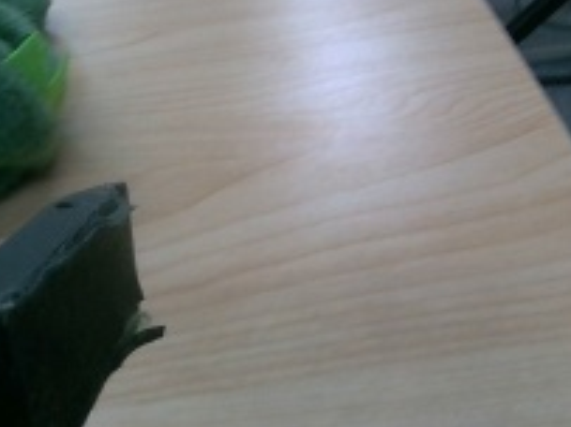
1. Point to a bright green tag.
(37,68)
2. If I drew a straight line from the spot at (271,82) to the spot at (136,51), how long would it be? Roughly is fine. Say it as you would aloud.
seven centimetres
